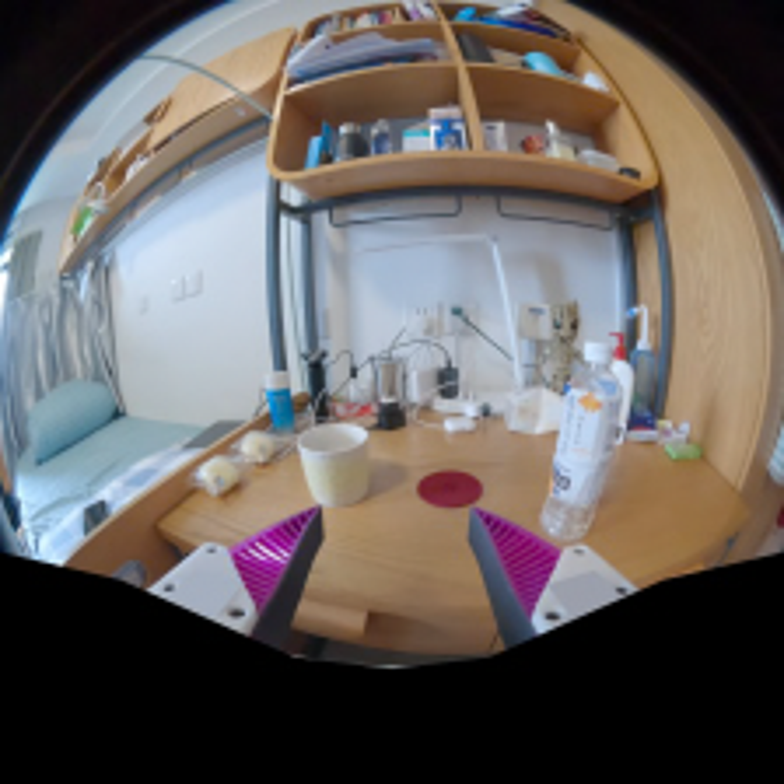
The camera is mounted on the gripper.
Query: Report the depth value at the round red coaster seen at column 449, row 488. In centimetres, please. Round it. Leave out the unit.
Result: 39
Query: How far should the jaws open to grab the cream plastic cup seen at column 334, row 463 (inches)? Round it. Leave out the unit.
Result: 3
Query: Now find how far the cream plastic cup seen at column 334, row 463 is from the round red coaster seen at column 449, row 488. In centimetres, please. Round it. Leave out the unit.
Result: 16
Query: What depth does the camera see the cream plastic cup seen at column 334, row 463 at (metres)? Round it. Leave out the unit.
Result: 0.34
